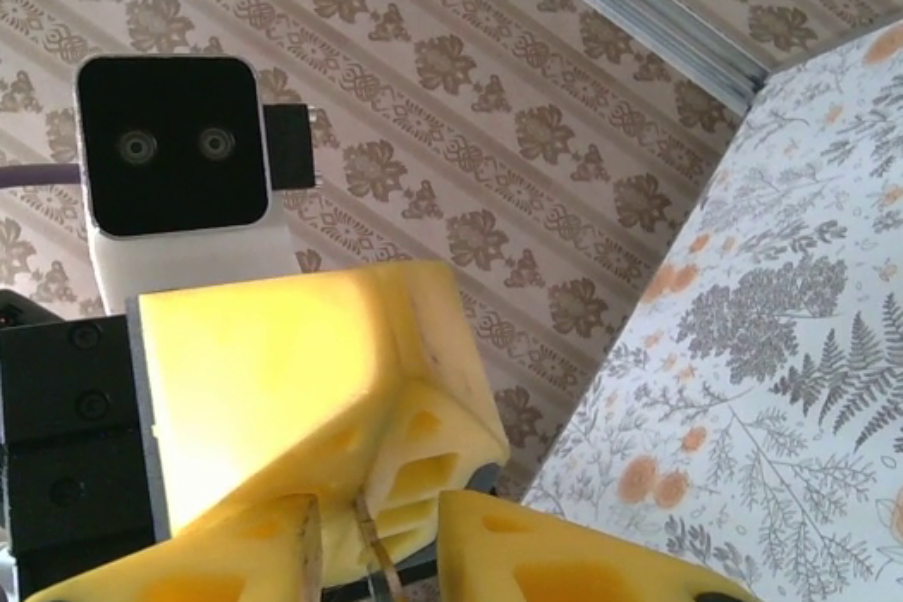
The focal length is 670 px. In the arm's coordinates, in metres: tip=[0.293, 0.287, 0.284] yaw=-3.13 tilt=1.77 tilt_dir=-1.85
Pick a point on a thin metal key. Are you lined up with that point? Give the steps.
Thin metal key: at (384, 563)
Spot straight below the gripper: (379, 522)
Gap right in the picture ≈ -0.004 m
Gap up in the picture ≈ -0.001 m
Picture right, in the arm's axes = (cos(yaw), sin(yaw)) = (cos(-3.13), sin(-3.13)) = (-1.000, -0.012)
Picture up, in the arm's axes = (-sin(yaw), cos(yaw)) = (0.012, -1.000)
Move = gap right × picture right + gap up × picture up = -0.004 × (-1.000, -0.012) + (-0.001) × (0.012, -1.000) = (0.004, 0.001) m
Target = tip + move = (0.293, 0.287) + (0.004, 0.001) = (0.297, 0.288) m
Distance to move = √(0.004² + 0.001²) = 0.004 m
Lined up (within 0.02 m)? 0.004 < 0.02, so yes
